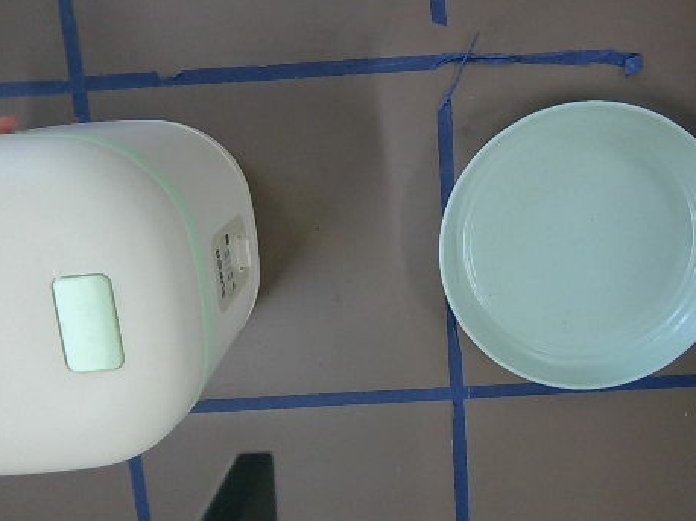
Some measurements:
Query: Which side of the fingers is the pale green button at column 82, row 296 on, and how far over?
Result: left by 0.166 metres
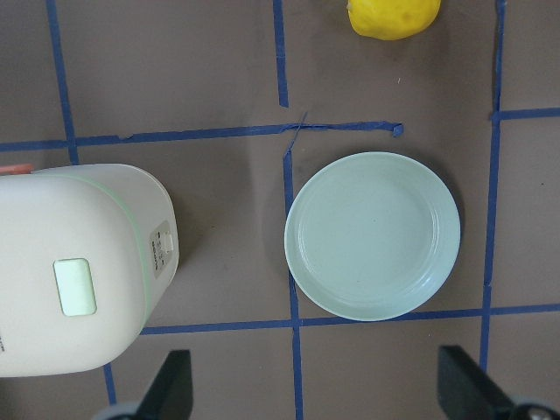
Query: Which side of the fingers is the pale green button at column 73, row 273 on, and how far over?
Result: left by 0.167 metres
